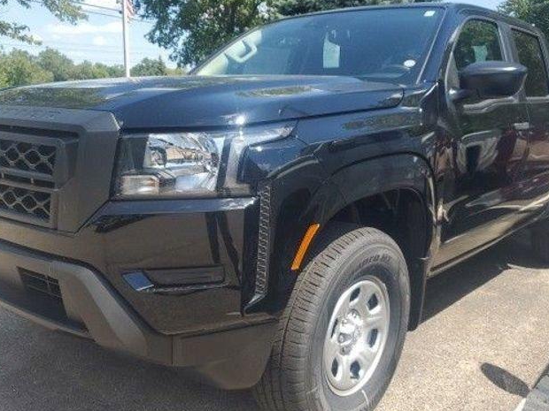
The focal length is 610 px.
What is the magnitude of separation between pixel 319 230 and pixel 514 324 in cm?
217

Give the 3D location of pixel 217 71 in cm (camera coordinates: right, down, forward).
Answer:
(-36, -84, 384)

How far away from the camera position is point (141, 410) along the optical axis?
2.75 m

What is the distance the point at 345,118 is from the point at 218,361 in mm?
1032

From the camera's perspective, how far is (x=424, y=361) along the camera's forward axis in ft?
10.8

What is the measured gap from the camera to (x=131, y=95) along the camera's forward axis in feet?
7.23

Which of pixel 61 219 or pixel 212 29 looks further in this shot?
pixel 212 29

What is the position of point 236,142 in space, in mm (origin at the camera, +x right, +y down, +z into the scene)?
(-123, -206, 2014)

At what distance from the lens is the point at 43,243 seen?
2.14 m

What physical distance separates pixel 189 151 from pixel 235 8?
88.8ft

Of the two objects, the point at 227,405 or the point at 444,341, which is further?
the point at 444,341

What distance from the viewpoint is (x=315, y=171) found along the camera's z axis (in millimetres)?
2175

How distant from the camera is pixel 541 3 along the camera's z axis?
3084cm

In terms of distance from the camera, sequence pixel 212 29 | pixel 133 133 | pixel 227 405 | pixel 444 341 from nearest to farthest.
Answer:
pixel 133 133
pixel 227 405
pixel 444 341
pixel 212 29

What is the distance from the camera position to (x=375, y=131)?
2475 mm

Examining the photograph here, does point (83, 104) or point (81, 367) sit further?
point (81, 367)

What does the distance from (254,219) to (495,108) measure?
6.47 ft

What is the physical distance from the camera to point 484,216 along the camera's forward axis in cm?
343

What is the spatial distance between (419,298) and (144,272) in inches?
58.9

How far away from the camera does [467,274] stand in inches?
192

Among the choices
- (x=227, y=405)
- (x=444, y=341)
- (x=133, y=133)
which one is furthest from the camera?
(x=444, y=341)

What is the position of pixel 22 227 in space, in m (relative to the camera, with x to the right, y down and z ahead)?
(-0.91, 0.08, 2.22)

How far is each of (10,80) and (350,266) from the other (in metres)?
55.8
